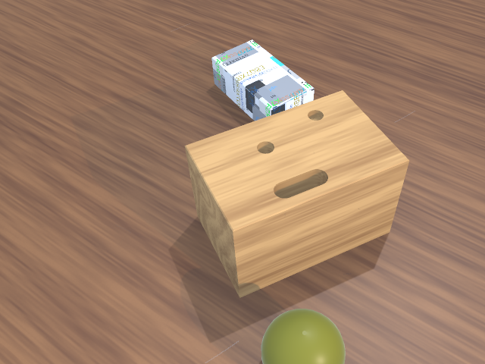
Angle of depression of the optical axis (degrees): 49°
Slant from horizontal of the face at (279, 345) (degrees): 37°
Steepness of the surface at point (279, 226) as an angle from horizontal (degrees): 90°
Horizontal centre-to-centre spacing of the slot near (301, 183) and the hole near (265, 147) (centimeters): 3 cm
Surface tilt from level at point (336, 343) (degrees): 50°
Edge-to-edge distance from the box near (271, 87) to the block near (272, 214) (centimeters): 4 cm
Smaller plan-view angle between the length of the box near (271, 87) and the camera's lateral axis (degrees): 56°
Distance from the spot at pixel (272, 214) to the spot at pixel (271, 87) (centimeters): 13 cm
